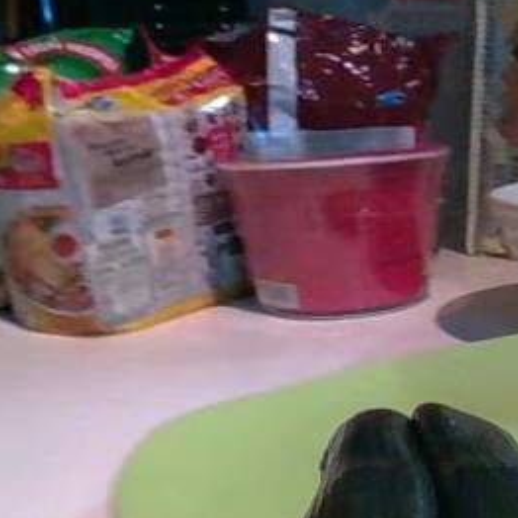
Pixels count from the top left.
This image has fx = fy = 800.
1. How wide is the red container at pixel [337, 232], for grasping purposes? Reply in plain English.
The physical width of the red container at pixel [337, 232] comes out to 4.4 in.
